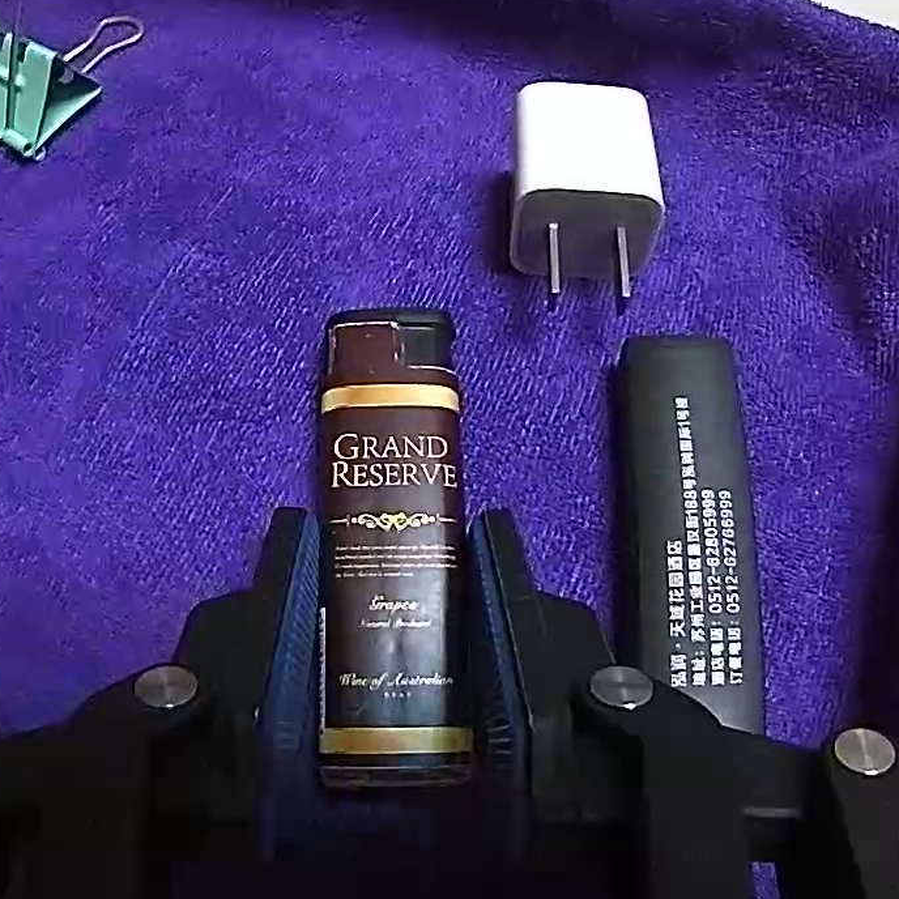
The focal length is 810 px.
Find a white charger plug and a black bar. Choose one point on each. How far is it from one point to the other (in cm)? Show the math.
White charger plug: at (584, 186), depth ≈ 13.4 cm
Black bar: at (686, 525), depth ≈ 11.7 cm
Gap across the image ≈ 5.6 cm
Depth gap = 13.4 − 11.7 = 1.7 cm
Total distance = √(gap across the image² + depth gap²) = √(5.6² + 1.7²) = 5.9 cm
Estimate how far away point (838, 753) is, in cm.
6.1
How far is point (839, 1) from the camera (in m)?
0.212
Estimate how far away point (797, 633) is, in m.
0.115
